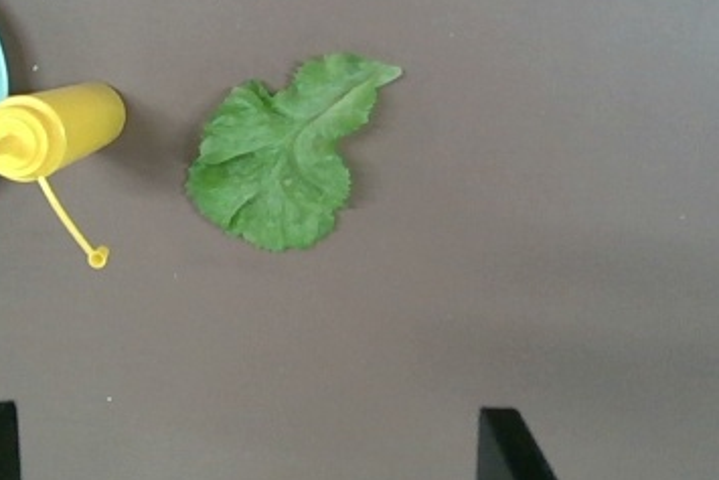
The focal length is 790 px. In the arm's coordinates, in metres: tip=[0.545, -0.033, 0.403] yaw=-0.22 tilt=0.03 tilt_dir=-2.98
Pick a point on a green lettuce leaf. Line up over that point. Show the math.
Green lettuce leaf: at (284, 146)
Where the gripper would land: (301, 154)
Offset right in the picture ≈ -0.012 m
Offset up in the picture ≈ 0.006 m
Picture right, in the arm's axes = (cos(yaw), sin(yaw)) = (cos(-0.22), sin(-0.22)) = (0.976, -0.218)
Picture up, in the arm's axes = (-sin(yaw), cos(yaw)) = (0.218, 0.976)
Move = offset right × picture right + offset up × picture up = -0.012 × (0.976, -0.218) + 0.006 × (0.218, 0.976) = (-0.010, 0.008) m
Target = tip + move = (0.545, -0.033) + (-0.010, 0.008) = (0.535, -0.025) m
Length of the move = √((-0.010)² + 0.008²) = 0.013 m
Already lined up (within 0.02 m)? 0.013 < 0.02, so yes
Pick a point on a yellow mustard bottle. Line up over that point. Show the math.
Yellow mustard bottle: at (51, 132)
Where the gripper would land: (301, 154)
Offset right in the picture ≈ -0.131 m
Offset up in the picture ≈ 0.032 m
Picture right, in the arm's axes = (cos(yaw), sin(yaw)) = (cos(-0.22), sin(-0.22)) = (0.976, -0.218)
Picture up, in the arm's axes = (-sin(yaw), cos(yaw)) = (0.218, 0.976)
Move = offset right × picture right + offset up × picture up = -0.131 × (0.976, -0.218) + 0.032 × (0.218, 0.976) = (-0.121, 0.060) m
Target = tip + move = (0.545, -0.033) + (-0.121, 0.060) = (0.424, 0.027) m
Length of the move = √((-0.121)² + 0.060²) = 0.135 m
Already lined up (within 0.02 m)? 0.135 ≥ 0.02, so no
